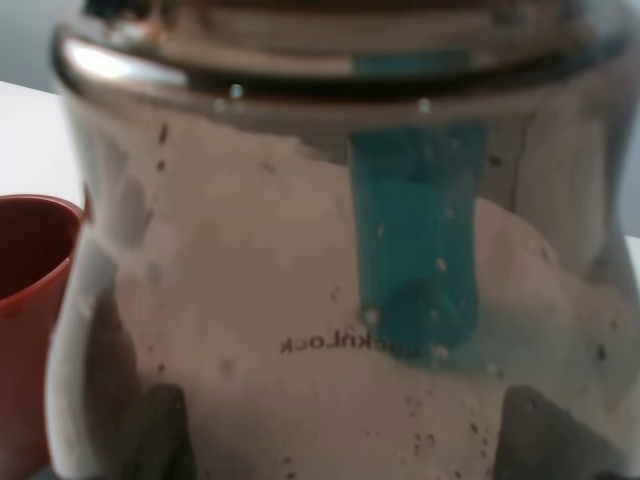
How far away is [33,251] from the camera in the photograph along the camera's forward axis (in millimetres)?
253

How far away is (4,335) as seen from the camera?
19.3 cm

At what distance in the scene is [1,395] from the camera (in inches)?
7.82

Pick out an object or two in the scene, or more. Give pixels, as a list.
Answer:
- bottle (251,281)

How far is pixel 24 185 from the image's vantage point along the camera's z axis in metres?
0.384
